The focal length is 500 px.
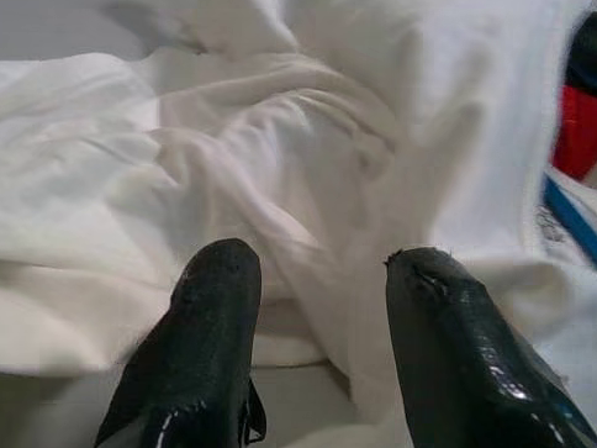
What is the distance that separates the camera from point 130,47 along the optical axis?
34.7 centimetres

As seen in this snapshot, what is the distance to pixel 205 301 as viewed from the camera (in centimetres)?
7.3

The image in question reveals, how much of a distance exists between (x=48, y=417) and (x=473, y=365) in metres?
0.141

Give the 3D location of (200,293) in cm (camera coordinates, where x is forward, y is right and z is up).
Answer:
(7.5, -1.5, -1.1)

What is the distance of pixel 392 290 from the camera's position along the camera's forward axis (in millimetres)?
90

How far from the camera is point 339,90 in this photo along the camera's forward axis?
222 millimetres

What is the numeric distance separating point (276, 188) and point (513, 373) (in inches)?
5.66

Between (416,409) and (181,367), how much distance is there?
0.120 ft

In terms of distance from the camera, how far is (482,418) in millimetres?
61

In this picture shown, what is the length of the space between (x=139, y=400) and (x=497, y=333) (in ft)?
0.155

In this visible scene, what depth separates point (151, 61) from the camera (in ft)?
1.096

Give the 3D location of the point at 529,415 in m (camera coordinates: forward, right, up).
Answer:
(0.059, 0.027, -0.023)

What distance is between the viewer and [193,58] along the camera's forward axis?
1.115ft

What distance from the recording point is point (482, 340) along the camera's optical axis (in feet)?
0.220

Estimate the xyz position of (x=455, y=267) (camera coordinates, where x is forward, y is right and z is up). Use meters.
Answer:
(0.083, 0.026, -0.007)

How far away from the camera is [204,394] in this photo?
6.0 centimetres

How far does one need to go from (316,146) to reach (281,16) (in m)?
0.090
